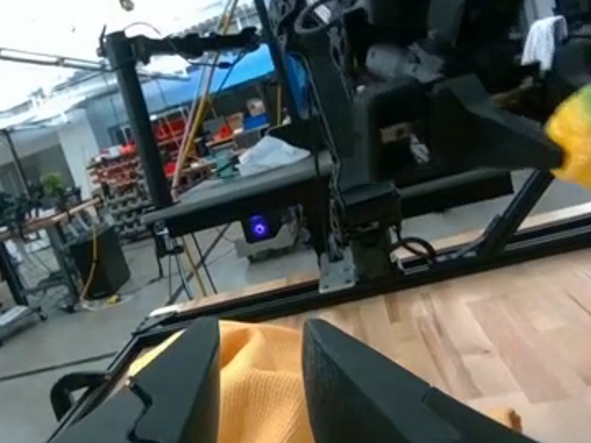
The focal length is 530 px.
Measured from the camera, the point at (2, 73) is 4713 millimetres away.
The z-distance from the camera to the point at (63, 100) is 4933 millimetres.
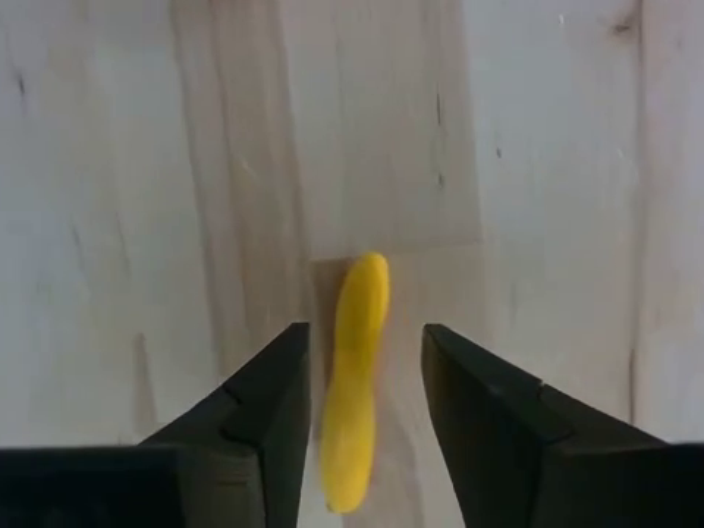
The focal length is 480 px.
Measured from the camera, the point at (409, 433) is 131 millimetres away.
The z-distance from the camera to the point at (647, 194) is 127 millimetres.
